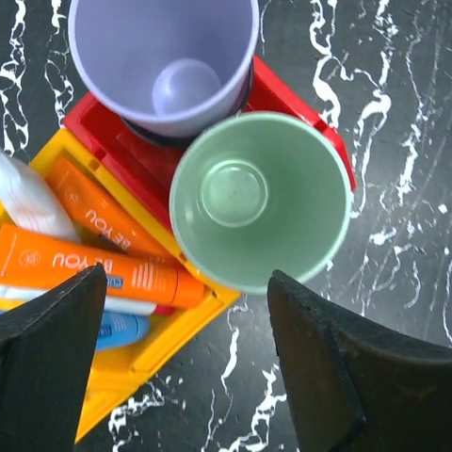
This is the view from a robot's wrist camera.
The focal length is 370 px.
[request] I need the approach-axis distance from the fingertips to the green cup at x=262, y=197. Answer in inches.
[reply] 5 inches.
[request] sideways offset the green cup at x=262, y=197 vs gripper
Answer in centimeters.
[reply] 6 centimeters right.
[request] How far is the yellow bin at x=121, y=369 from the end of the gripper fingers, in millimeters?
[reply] 176 millimeters.
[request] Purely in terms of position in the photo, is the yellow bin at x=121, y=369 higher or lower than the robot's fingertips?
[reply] Lower.
